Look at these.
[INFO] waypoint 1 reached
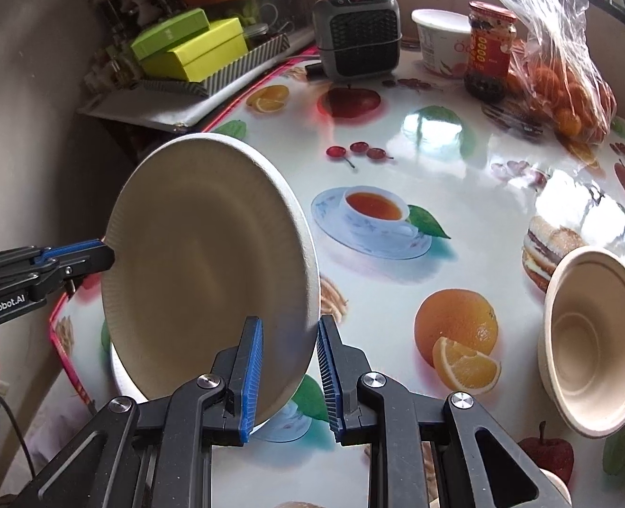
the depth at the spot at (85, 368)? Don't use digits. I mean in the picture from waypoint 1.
twenty-two centimetres
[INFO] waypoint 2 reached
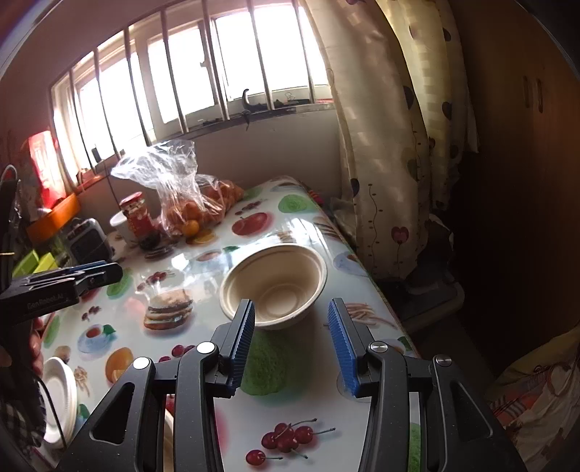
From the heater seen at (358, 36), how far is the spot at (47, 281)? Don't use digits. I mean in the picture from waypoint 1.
forty-one centimetres
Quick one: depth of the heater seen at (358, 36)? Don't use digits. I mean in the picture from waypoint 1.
twenty-nine centimetres
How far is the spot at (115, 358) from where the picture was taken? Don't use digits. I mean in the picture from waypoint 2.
twenty-three centimetres
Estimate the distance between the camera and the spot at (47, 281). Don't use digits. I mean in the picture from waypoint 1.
twelve centimetres
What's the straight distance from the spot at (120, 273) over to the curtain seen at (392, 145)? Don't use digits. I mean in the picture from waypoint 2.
forty-nine centimetres
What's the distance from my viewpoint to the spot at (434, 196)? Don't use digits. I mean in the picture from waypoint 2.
seventy-one centimetres
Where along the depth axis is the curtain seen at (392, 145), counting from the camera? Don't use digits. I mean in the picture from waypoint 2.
thirty-nine centimetres
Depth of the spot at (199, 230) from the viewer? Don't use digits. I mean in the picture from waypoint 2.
forty-nine centimetres
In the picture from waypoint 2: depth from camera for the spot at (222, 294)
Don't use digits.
twenty-five centimetres
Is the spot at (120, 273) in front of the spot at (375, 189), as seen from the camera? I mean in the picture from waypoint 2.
yes
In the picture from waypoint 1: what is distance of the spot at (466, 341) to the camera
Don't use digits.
eighteen centimetres
